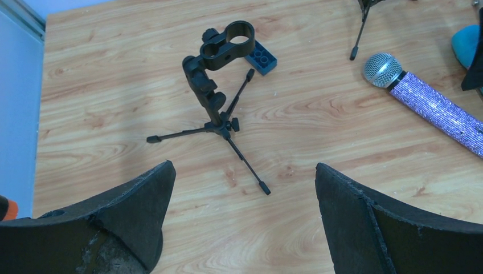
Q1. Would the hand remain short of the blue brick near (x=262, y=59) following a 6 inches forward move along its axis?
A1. Yes.

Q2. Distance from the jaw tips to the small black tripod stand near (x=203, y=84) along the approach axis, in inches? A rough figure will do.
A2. About 4 inches, forward only.

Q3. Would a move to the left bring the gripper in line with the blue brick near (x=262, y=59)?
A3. No.

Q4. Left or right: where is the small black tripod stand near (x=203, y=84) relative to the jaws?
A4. Left, as far as I can tell.

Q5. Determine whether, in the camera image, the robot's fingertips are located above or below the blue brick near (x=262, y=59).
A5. The robot's fingertips appear below the blue brick near (x=262, y=59) in the camera image.

